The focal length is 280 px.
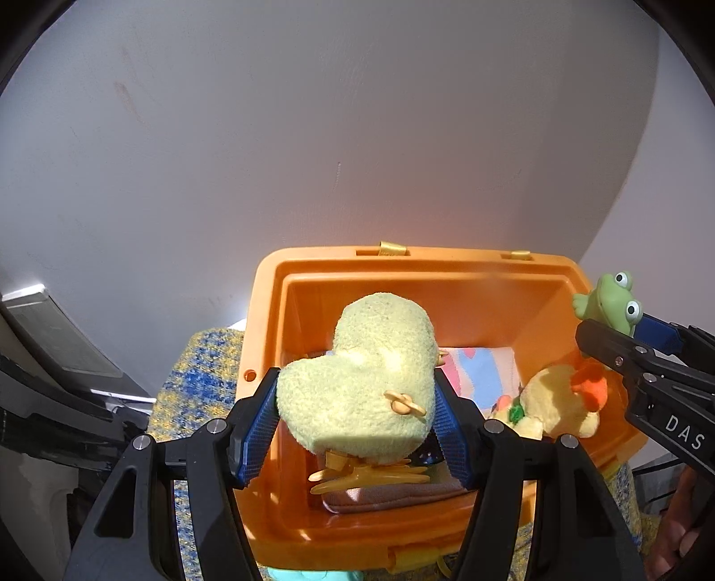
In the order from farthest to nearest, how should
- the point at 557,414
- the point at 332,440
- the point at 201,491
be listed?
the point at 557,414 > the point at 332,440 > the point at 201,491

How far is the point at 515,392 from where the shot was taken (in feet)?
0.721

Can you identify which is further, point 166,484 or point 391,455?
point 391,455

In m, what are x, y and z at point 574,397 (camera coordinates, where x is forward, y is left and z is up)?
(0.138, -0.156, -0.068)

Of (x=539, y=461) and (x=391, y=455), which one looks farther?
(x=391, y=455)

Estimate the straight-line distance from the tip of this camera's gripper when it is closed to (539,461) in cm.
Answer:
9.3

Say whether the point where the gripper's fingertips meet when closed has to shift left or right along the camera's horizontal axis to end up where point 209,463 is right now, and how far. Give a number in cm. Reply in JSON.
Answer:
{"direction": "left", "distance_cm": 3.7}

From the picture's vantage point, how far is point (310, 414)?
3.36 inches

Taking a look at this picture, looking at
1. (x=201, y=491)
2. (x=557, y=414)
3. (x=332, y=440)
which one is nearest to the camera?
(x=201, y=491)

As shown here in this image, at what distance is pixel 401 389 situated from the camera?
0.088 m

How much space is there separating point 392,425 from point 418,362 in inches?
1.00

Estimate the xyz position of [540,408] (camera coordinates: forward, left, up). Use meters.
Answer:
(0.151, -0.133, -0.078)

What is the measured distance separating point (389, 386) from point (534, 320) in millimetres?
204

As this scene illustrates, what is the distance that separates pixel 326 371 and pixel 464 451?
5.2 centimetres

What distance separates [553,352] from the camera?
0.192m

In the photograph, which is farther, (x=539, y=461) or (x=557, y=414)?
(x=557, y=414)

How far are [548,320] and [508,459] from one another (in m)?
0.198

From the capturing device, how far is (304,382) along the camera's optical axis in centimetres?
9.1

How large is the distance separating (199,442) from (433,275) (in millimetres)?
167

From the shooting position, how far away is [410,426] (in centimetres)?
8.4

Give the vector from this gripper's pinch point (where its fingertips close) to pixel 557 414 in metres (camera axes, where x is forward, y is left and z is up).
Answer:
(0.009, -0.143, -0.045)

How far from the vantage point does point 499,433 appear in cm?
6.6

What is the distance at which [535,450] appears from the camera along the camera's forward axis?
0.060 m

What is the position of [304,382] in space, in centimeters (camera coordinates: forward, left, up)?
(9.1, 1.7, -2.8)

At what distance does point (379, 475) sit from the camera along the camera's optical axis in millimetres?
90

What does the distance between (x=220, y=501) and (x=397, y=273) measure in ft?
0.531
